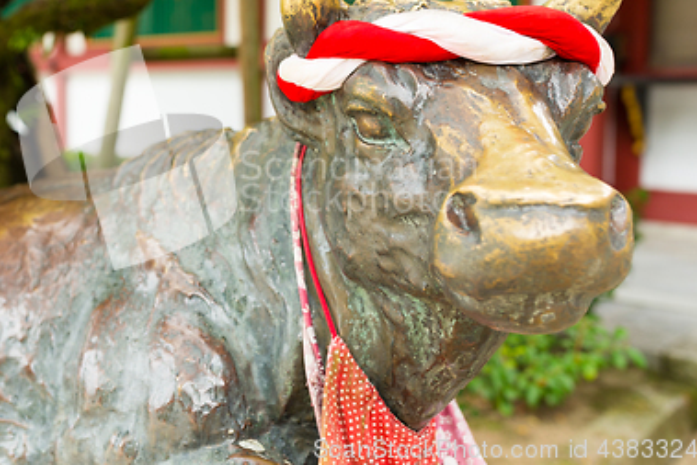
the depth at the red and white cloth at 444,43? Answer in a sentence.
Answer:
The estimated depth of the red and white cloth at 444,43 from the camera is 1143 millimeters.
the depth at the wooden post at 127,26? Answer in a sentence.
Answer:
The estimated depth of the wooden post at 127,26 from the camera is 3565 millimeters.
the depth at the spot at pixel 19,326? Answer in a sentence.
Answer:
The estimated depth of the spot at pixel 19,326 from the camera is 1477 millimeters.
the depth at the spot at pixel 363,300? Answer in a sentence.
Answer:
The estimated depth of the spot at pixel 363,300 from the camera is 1301 millimeters.
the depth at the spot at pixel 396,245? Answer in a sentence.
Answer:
The estimated depth of the spot at pixel 396,245 from the camera is 1187 millimeters.
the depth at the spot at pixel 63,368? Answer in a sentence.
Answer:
The estimated depth of the spot at pixel 63,368 from the camera is 1432 millimeters.
